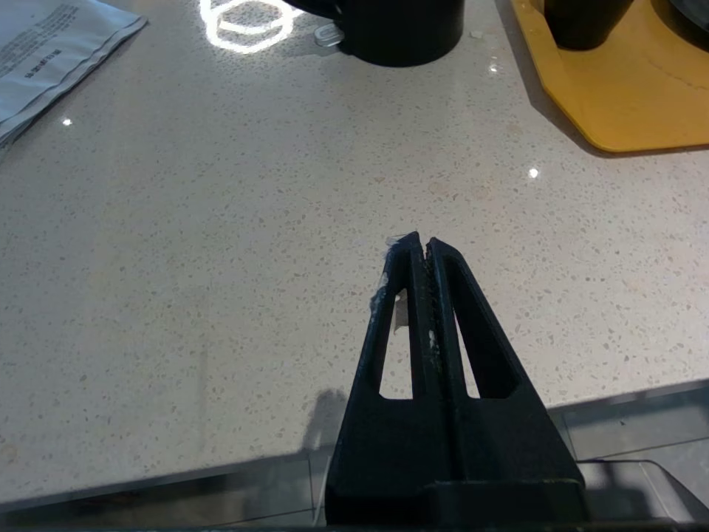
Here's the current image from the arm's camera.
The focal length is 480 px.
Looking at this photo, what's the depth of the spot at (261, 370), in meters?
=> 0.342
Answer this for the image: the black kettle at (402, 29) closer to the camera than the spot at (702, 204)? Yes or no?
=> No.
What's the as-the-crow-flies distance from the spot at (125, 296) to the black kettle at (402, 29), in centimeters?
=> 34.0
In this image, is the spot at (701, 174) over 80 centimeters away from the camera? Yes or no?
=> No.
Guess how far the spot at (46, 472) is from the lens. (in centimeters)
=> 32.0
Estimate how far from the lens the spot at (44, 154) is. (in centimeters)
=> 45.5
